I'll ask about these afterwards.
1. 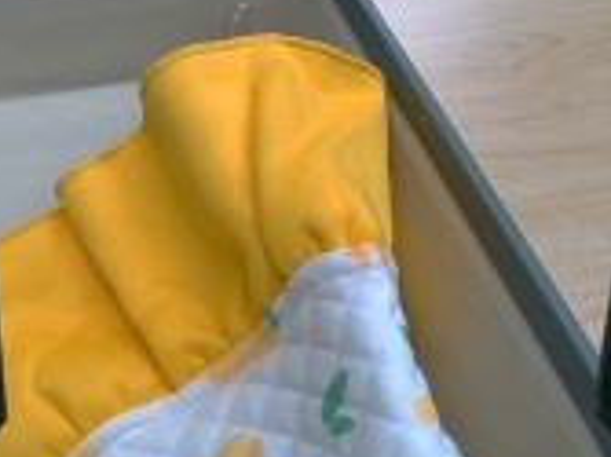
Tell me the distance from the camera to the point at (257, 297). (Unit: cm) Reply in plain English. Judging by eye, the point at (257, 297) is 21.0 cm from the camera.
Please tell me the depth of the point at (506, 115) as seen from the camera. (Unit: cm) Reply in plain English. The depth at the point at (506, 115) is 37.9 cm.
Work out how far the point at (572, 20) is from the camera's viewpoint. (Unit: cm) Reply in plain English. The depth of the point at (572, 20) is 43.6 cm.
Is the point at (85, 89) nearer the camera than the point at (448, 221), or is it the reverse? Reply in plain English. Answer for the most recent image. From the camera's viewpoint, the closer of the point at (85, 89) and the point at (448, 221) is the point at (448, 221).
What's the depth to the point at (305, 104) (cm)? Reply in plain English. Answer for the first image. The distance from the camera to the point at (305, 104) is 22.2 cm.
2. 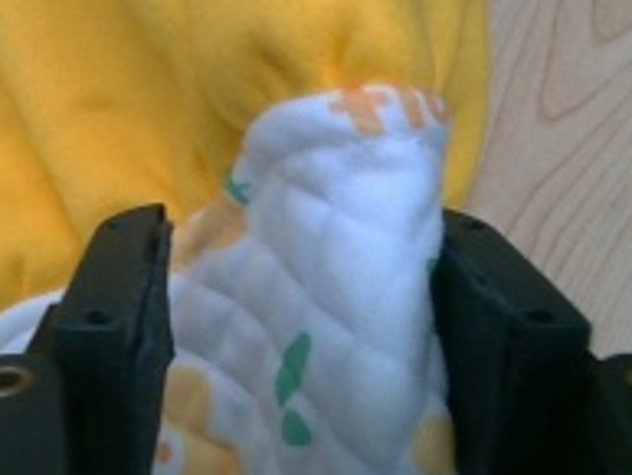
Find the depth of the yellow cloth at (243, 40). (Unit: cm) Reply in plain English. The yellow cloth at (243, 40) lies at roughly 8.6 cm from the camera.
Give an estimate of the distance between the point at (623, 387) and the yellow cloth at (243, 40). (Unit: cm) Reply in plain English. The straight-line distance between the point at (623, 387) and the yellow cloth at (243, 40) is 5.5 cm.
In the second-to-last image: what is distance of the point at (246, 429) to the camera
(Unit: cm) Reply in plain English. Relative to the camera, the point at (246, 429) sits at a depth of 20.3 cm.
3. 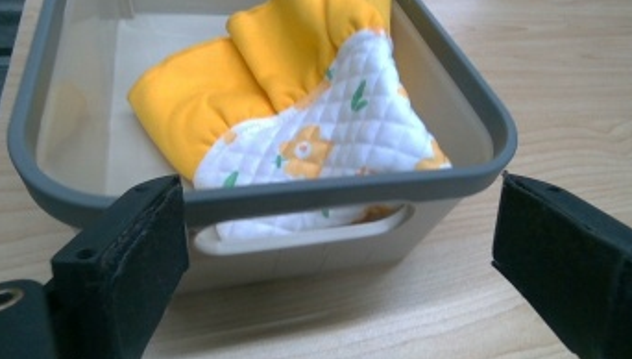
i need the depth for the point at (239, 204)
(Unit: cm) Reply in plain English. The camera is separated from the point at (239, 204) by 12.7 cm.
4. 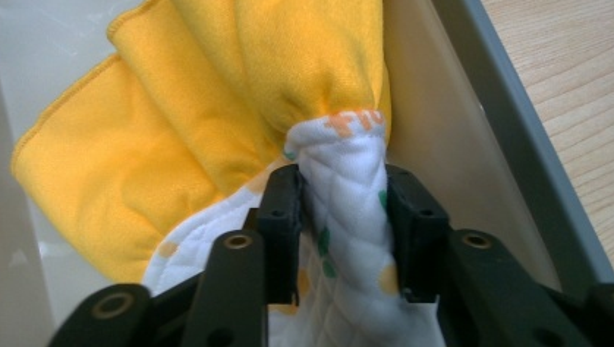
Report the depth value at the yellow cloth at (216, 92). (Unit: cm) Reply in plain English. Seen from the camera, the yellow cloth at (216, 92) lies at a depth of 11.3 cm.
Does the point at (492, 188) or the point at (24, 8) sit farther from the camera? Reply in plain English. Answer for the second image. From the camera's viewpoint, the farther of the point at (492, 188) and the point at (24, 8) is the point at (492, 188).
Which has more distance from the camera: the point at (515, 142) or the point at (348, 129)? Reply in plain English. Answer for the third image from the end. Comparing the point at (515, 142) and the point at (348, 129), the more distant object is the point at (515, 142).
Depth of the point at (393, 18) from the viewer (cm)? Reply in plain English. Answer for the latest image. The point at (393, 18) has a depth from the camera of 10.9 cm.
